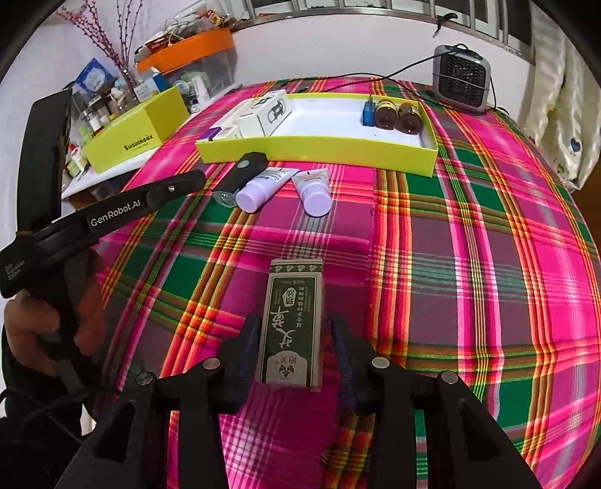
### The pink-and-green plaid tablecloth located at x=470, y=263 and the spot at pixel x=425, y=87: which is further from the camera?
the spot at pixel x=425, y=87

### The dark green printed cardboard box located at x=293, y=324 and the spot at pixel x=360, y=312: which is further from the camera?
the spot at pixel x=360, y=312

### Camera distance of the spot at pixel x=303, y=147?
21.8 centimetres

